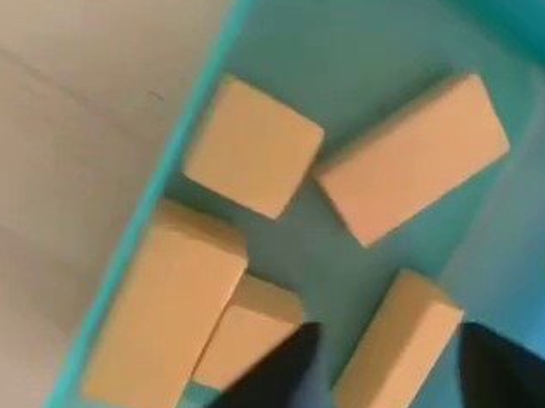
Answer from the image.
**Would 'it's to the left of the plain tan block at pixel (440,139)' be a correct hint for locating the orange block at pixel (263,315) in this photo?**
Yes

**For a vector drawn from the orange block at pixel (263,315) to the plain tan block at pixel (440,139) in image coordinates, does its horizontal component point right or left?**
Right

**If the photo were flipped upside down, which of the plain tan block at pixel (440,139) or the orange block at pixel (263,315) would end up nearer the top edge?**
The orange block

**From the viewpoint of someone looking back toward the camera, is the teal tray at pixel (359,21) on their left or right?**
Left

